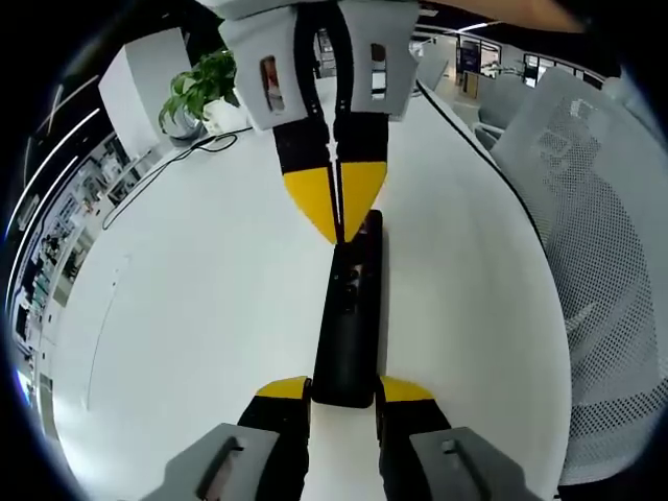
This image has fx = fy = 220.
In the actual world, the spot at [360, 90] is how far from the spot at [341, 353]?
about 137 mm
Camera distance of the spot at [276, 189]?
about 258 mm
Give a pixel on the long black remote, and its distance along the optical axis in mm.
[350, 303], 141 mm
